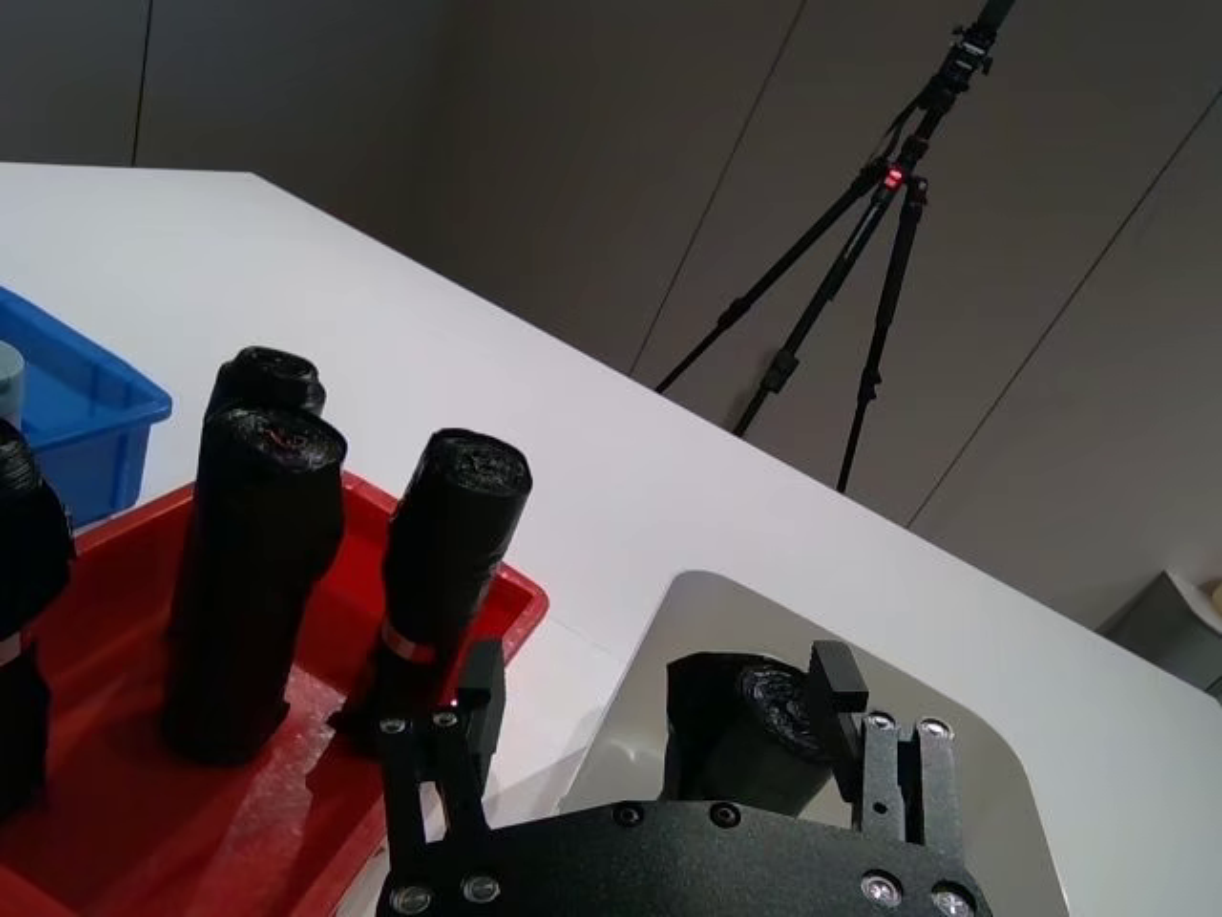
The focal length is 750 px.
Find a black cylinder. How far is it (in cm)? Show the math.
Position in the image: (264, 530)
Opposite edges: (180, 574), (308, 597)
Size in the image = sqrt((308 - 180)^2 + (597 - 574)^2) = 130 px
Real size ≈ 4.8 cm
Depth = focal length * real size / size in the image = 750 * 4.8 / 130 = 27.7 cm
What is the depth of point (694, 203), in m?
2.665
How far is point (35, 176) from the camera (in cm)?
80.8
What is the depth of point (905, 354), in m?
2.684
